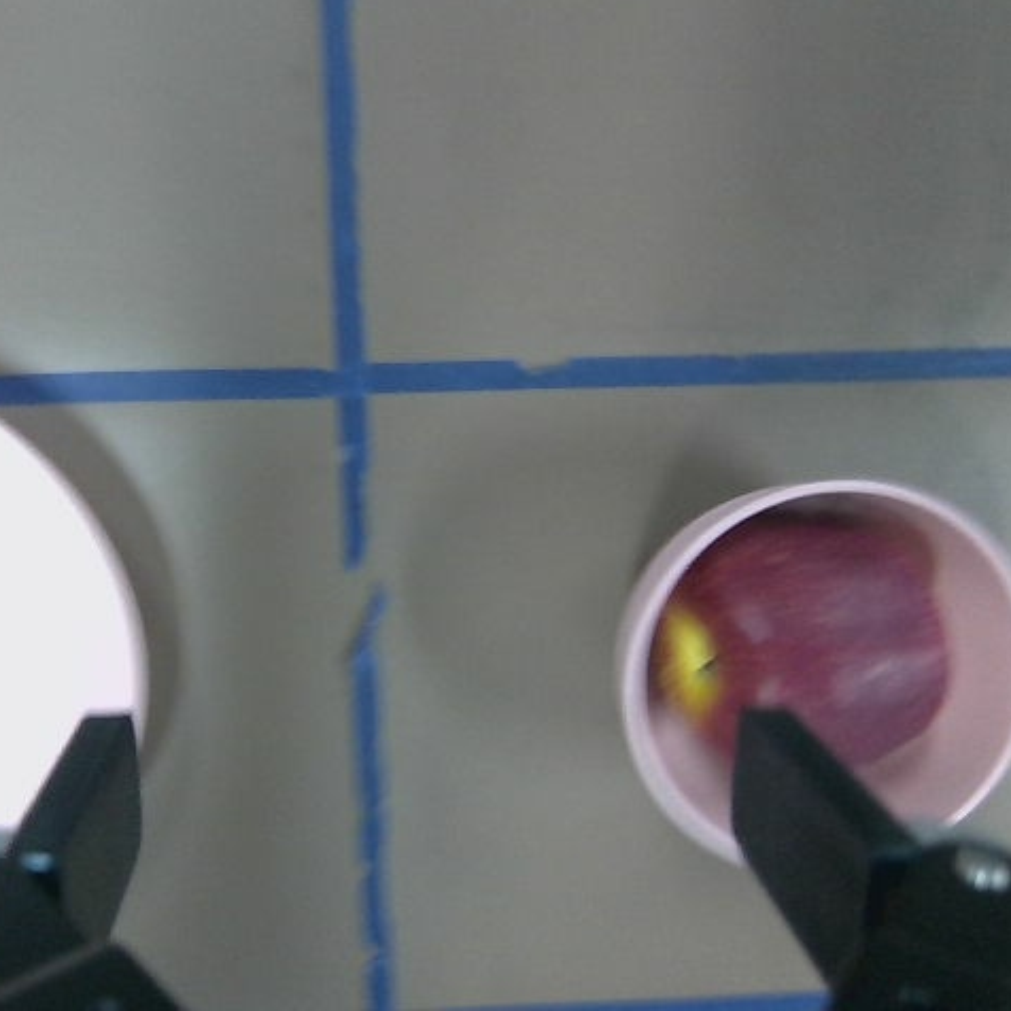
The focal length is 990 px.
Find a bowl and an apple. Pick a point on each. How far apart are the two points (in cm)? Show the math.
Bowl: pixel (935, 778), depth ≈ 30.4 cm
Apple: pixel (803, 612), depth ≈ 29.0 cm
Offset in the image plane ≈ 7.0 cm
Depth offset = 30.4 - 29.0 = 1.4 cm
Distance = sqrt(offset in the image plane^2 + depth offset^2) = sqrt(7.0^2 + 1.4^2) = 7.1 cm
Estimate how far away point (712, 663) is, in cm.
29.4
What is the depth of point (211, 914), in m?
0.355
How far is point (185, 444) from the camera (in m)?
0.323
